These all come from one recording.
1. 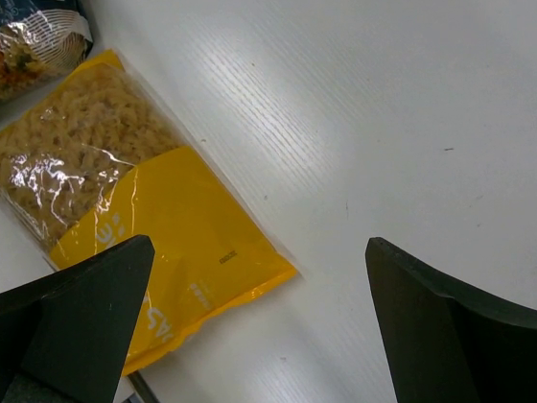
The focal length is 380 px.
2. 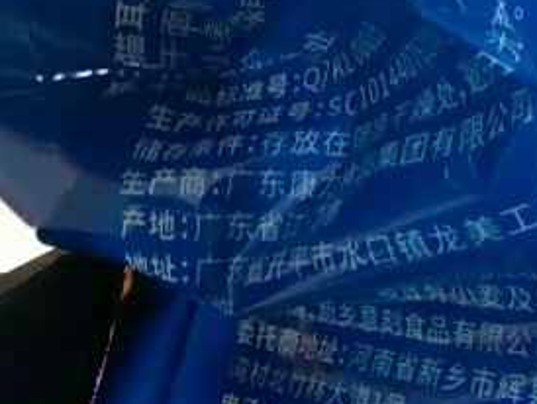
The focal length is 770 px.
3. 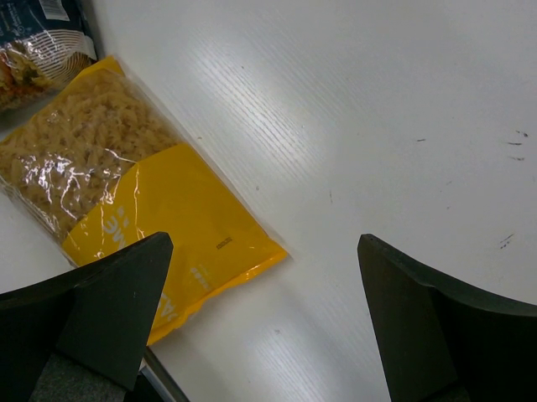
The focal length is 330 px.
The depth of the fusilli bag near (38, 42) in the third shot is 12 in.
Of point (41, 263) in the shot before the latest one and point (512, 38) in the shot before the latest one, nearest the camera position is point (512, 38) in the shot before the latest one.
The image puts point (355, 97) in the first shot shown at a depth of 13 in.
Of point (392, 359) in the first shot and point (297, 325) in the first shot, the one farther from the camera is point (297, 325) in the first shot.
